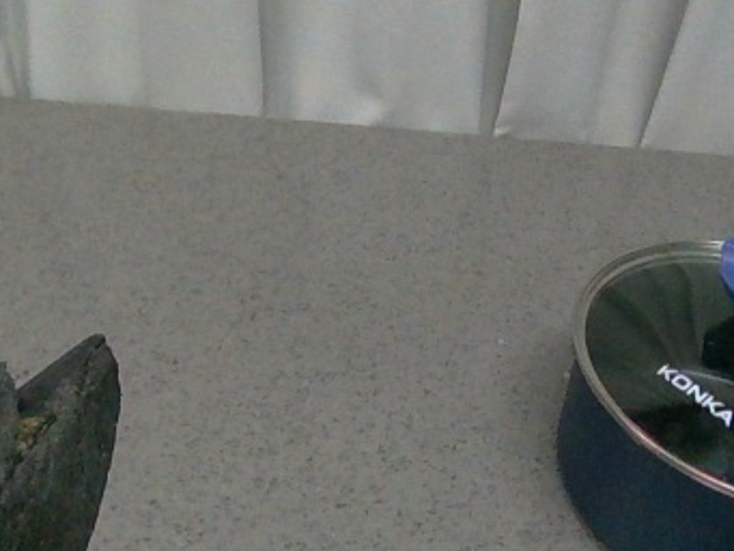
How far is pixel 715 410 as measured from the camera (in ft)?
1.172

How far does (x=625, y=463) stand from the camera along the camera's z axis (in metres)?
0.365

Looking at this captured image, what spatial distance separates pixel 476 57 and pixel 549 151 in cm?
10.2

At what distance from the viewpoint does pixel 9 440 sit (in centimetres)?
8.0

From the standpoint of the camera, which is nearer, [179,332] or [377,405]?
[377,405]

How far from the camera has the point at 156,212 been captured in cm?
61.4

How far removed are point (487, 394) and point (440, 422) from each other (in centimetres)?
3.6

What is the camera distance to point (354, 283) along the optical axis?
560 mm

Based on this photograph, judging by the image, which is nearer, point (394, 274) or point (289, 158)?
point (394, 274)

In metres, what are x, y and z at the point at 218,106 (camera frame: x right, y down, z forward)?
(-0.126, -0.144, 0.727)

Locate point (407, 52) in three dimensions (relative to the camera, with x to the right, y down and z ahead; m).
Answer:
(0.033, -0.179, 0.679)

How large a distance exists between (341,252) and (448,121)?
19.3 cm

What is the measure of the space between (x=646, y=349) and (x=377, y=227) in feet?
0.845

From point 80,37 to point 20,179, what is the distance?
0.468 feet

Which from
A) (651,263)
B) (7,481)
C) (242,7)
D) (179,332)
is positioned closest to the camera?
(7,481)

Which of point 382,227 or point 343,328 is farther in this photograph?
point 382,227

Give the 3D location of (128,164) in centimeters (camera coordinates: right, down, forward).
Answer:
(-18.4, -8.6, 66.2)

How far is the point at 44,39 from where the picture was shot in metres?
0.712

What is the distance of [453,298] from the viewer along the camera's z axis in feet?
1.810

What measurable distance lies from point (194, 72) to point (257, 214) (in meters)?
0.169

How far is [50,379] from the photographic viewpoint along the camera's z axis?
0.088m

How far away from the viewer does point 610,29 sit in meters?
0.661

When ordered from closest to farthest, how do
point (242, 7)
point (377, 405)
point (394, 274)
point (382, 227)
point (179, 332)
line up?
point (377, 405) → point (179, 332) → point (394, 274) → point (382, 227) → point (242, 7)
